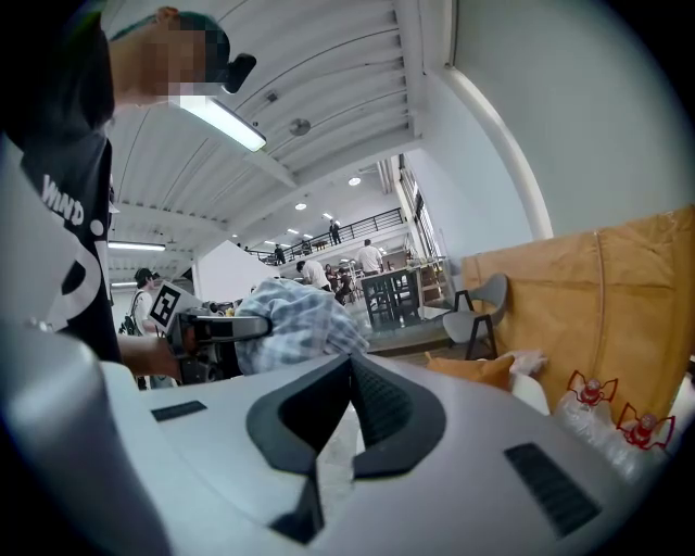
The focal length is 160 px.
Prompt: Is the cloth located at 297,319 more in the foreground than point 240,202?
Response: yep

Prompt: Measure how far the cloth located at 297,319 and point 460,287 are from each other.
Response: Around 2.2 metres, point to point.

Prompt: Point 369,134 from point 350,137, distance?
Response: About 0.3 metres, straight-line.

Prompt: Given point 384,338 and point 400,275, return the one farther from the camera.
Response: Point 400,275.

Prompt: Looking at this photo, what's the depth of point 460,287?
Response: I'd estimate 1.8 metres.

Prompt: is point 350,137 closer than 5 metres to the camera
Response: yep

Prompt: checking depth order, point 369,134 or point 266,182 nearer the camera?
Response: point 369,134

